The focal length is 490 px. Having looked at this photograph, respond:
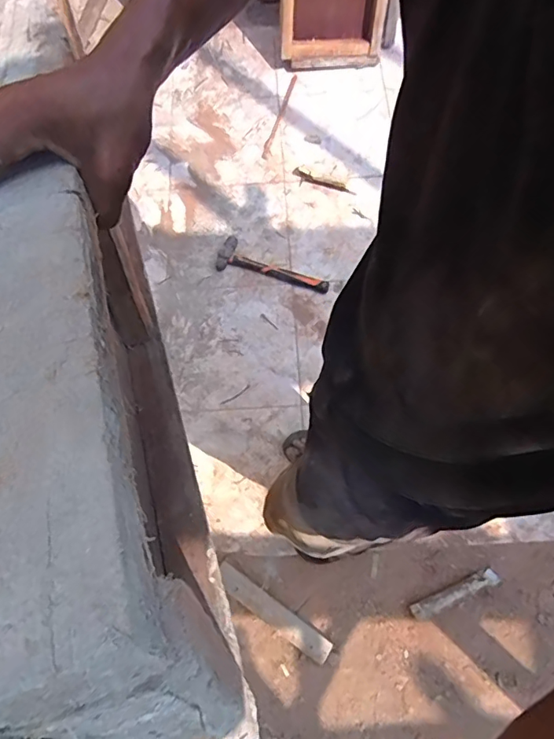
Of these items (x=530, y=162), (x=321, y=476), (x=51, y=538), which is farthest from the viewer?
(x=321, y=476)

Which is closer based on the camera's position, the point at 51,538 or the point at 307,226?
the point at 51,538

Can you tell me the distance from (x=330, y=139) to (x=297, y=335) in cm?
78.7

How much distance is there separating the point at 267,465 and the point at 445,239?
1137 mm

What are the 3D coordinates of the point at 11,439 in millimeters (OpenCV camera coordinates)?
(-96, 25, 176)

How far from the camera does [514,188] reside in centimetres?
20.4

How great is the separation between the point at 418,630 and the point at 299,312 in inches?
36.22

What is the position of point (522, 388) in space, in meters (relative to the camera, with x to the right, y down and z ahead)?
(0.119, 0.009, 0.239)

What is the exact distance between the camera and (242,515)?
1.318 meters

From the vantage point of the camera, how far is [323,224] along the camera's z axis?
1.634m

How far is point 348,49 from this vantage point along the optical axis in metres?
1.794

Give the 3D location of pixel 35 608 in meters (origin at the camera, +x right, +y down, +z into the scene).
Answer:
(-0.067, 0.067, 0.136)

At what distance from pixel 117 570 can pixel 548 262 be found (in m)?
0.192

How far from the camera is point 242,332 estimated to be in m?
1.513

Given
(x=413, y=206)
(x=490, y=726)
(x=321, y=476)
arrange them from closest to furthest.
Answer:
1. (x=413, y=206)
2. (x=321, y=476)
3. (x=490, y=726)

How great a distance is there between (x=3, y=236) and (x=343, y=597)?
3.983 feet

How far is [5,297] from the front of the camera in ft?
0.743

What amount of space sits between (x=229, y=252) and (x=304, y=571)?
971mm

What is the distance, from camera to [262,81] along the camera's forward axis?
1874 millimetres

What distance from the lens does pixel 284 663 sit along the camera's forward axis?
1.193 meters

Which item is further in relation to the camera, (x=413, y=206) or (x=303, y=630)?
(x=303, y=630)

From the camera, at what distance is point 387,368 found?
0.432 meters

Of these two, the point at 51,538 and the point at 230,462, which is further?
the point at 230,462
